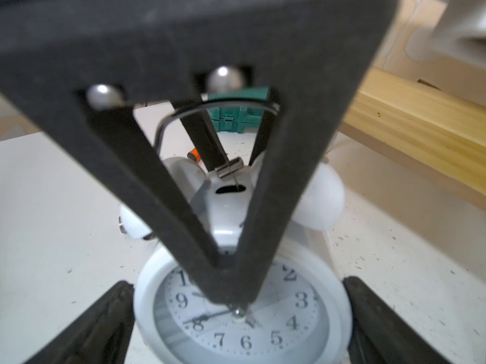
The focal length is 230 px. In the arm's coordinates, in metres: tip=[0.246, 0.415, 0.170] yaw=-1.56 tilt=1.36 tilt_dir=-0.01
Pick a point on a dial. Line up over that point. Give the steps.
Dial: pixel (240, 331)
Spot straight below the gripper: (235, 294)
Gap right in the image ≈ 0.004 m
Gap up in the image ≈ -0.008 m
Image right, in the arm's axes = (cos(yaw), sin(yaw)) = (cos(-1.56), sin(-1.56)) = (0.011, -1.000)
Image up, in the arm's axes = (-sin(yaw), cos(yaw)) = (1.000, 0.011)
Move = gap right × image right + gap up × image up = 0.004 × (0.011, -1.000) + (-0.008) × (1.000, 0.011) = (-0.008, -0.004) m
Target = tip + move = (0.246, 0.415) + (-0.008, -0.004) = (0.238, 0.411) m
Distance to move = √((-0.008)² + (-0.004)²) = 0.009 m
Lined up already (within 0.02 m)? 0.009 < 0.02, so yes
